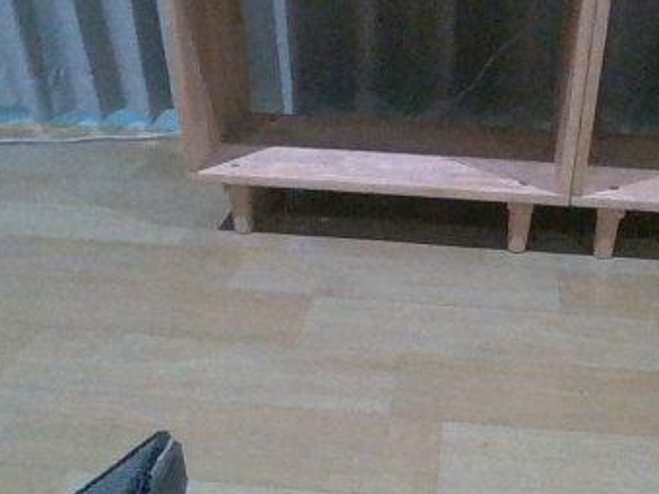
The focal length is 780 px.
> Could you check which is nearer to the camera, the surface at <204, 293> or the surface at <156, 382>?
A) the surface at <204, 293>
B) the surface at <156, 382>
B
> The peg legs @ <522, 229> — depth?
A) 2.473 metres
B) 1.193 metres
B
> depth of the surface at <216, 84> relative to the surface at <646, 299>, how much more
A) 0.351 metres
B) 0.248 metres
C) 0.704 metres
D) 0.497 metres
B
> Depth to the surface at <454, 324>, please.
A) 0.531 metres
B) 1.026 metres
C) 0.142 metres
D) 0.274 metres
B
